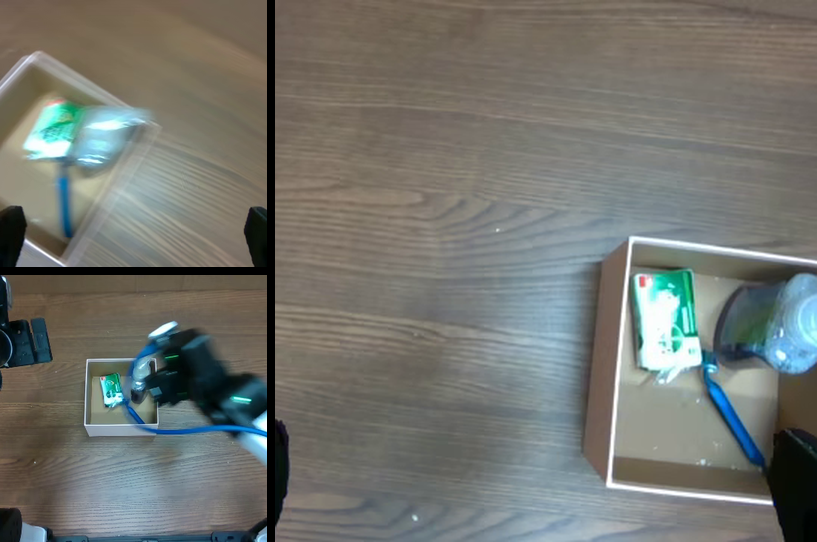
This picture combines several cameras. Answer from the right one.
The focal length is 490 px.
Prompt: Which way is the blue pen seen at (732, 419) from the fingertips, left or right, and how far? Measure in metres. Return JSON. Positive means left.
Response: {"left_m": -0.182}

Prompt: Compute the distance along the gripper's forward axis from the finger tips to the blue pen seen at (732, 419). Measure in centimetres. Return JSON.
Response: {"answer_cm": 27.6}

